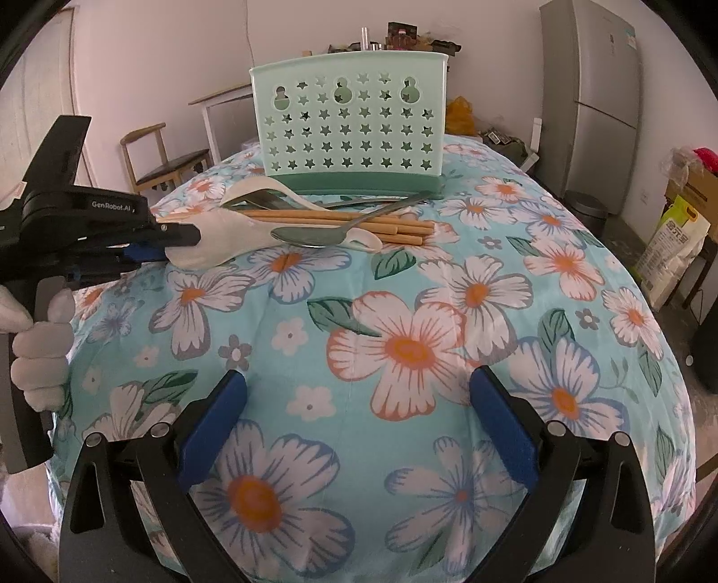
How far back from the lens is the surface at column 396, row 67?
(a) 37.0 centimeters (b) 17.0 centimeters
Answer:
b
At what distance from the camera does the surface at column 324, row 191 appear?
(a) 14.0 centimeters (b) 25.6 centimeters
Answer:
b
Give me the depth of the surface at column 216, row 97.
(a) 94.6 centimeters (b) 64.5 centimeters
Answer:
a
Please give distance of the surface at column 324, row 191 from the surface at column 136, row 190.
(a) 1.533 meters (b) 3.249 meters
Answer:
a
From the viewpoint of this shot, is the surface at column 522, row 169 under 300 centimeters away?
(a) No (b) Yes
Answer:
b
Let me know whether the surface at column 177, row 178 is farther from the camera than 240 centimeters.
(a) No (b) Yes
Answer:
a
